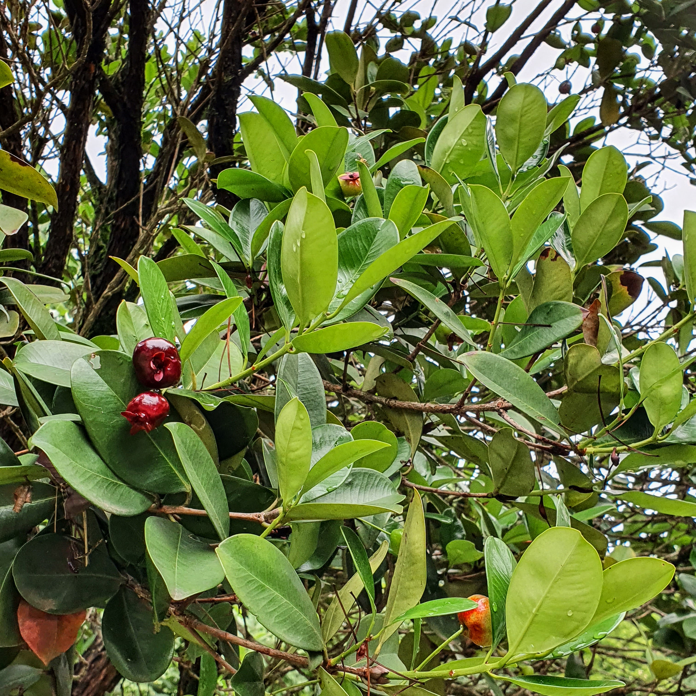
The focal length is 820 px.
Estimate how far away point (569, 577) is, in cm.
35.4
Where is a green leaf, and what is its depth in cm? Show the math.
Pixel: (407, 569)
Opposite edges: (376, 651), (419, 494)
Size in the image = √((419 - 376)² + (651 - 494)²) = 163 px
Actual size ≈ 8.3 cm
Depth = focal length × actual size / size in the image = 820 × 8.3 / 163 = 41.8 cm
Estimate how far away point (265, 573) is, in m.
0.371
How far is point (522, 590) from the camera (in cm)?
36.5
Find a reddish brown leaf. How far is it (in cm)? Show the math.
Pixel: (48, 630)
Opposite edges: (19, 624), (76, 637)
Size in the image = √((76 - 19)² + (637 - 624)²) = 58 px
Actual size ≈ 3.1 cm
Depth = focal length × actual size / size in the image = 820 × 3.1 / 58 = 43.8 cm
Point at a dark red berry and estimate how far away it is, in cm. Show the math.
Pixel: (156, 363)
Opposite edges: (145, 339), (169, 386)
Size in the image = √((169 - 145)² + (386 - 339)²) = 53 px
Actual size ≈ 2.6 cm
Depth = focal length × actual size / size in the image = 820 × 2.6 / 53 = 40.2 cm
